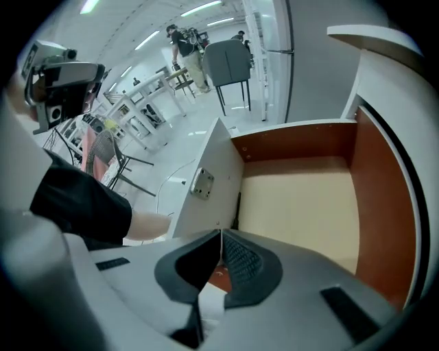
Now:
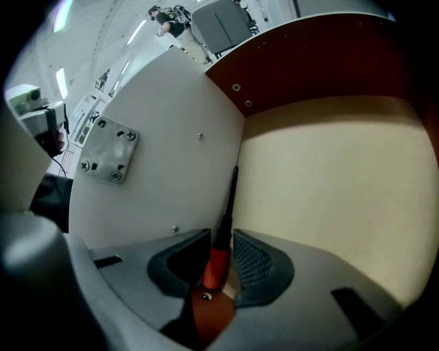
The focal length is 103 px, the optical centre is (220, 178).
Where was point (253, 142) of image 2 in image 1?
[250, 179]
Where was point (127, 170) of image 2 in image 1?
[210, 194]
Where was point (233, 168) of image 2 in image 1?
[238, 193]
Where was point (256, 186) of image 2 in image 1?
[252, 204]
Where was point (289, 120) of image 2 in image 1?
[269, 170]
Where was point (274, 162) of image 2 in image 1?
[260, 192]
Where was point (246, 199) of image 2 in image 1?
[246, 210]
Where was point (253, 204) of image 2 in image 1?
[250, 213]
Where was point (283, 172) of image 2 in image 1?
[265, 197]
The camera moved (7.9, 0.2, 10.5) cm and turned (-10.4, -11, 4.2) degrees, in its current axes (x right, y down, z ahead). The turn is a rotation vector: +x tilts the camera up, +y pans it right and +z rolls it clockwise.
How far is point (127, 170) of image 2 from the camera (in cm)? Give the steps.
Match in image 1: (210, 194)
Lens distortion: too large to triangulate
Estimated depth ~ 5.7 cm
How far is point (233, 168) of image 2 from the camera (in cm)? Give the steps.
Match in image 1: (238, 193)
Lens distortion: small
Corrected for the turn = (238, 193) rotated by (10.4, 11, -4.2) degrees = (260, 172)
Parallax in x = 260 - 233 = 27 px
Pixels from centre = 260 - 220 = 40 px
Depth = (focal length * move right - pixels from centre * move ahead) / parallax = (103 * 7.9 - 40 * 10.5) / 27 = (813.7 - 420) / 27 = 393.7 / 27 = 14.6 cm
